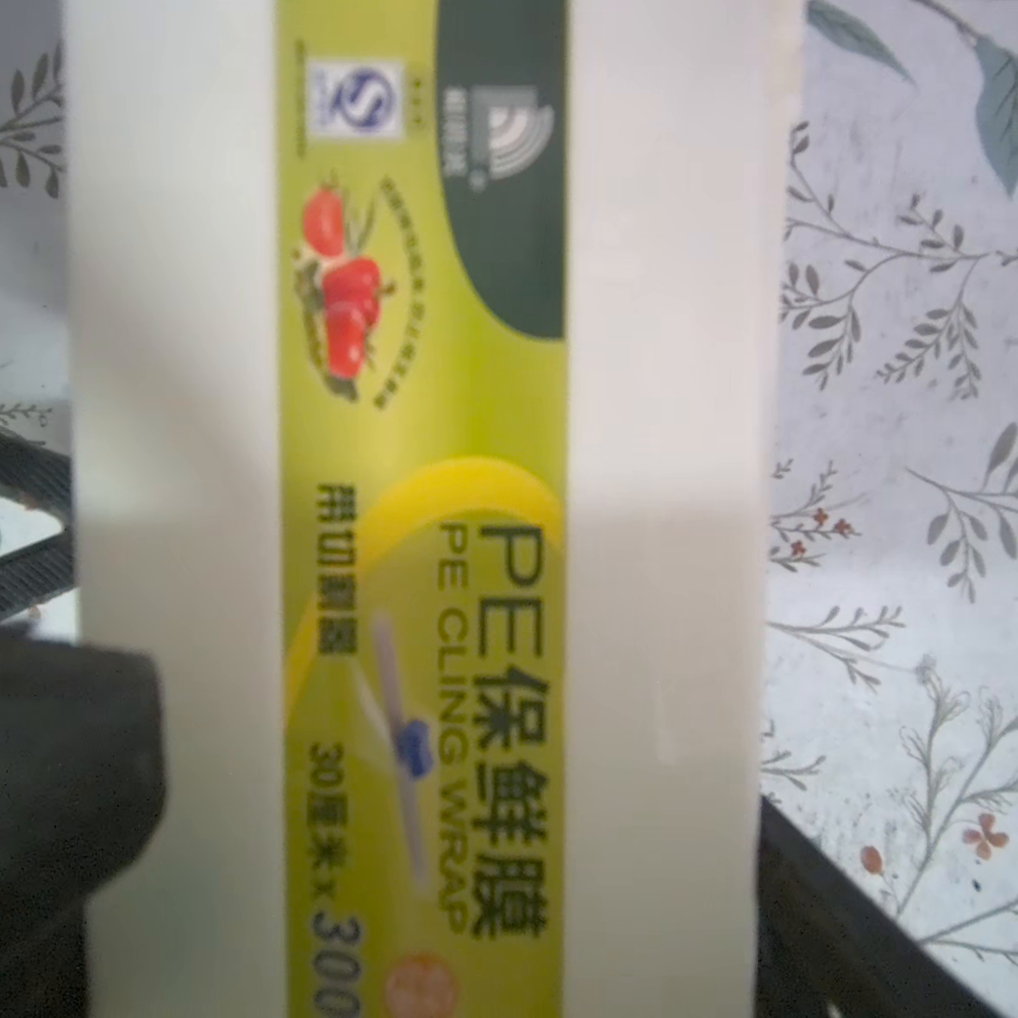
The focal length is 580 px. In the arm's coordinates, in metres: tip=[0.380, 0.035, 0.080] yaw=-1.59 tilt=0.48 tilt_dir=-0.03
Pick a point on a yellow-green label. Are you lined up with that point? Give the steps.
Yellow-green label: at (427, 538)
Spot straight below the gripper: (464, 821)
Offset right in the image ≈ -0.005 m
Offset up in the image ≈ 0.045 m
Image right, in the arm's axes = (cos(yaw), sin(yaw)) = (cos(-1.59), sin(-1.59)) = (-0.019, -1.000)
Image up, in the arm's axes = (-sin(yaw), cos(yaw)) = (1.000, -0.019)
Move = offset right × image right + offset up × image up = -0.005 × (-0.019, -1.000) + 0.045 × (1.000, -0.019) = (0.045, 0.004) m
Goal = tip + move = (0.380, 0.035) + (0.045, 0.004) = (0.425, 0.039) m
Distance to move = √(0.045² + 0.004²) = 0.045 m
Lined up (within 0.02 m)? 0.045 ≥ 0.02, so no
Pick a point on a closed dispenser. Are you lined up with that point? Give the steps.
Closed dispenser: at (662, 430)
Spot straight below the gripper: (464, 821)
Offset right in the image ≈ 0.021 m
Offset up in the image ≈ 0.056 m
Image right, in the arm's axes = (cos(yaw), sin(yaw)) = (cos(-1.59), sin(-1.59)) = (-0.019, -1.000)
Image up, in the arm's axes = (-sin(yaw), cos(yaw)) = (1.000, -0.019)
Move = offset right × image right + offset up × image up = 0.021 × (-0.019, -1.000) + 0.056 × (1.000, -0.019) = (0.056, -0.022) m
Goal = tip + move = (0.380, 0.035) + (0.056, -0.022) = (0.436, 0.013) m
Distance to move = √(0.056² + (-0.022)²) = 0.060 m
Lined up (within 0.02 m)? 0.060 ≥ 0.02, so no
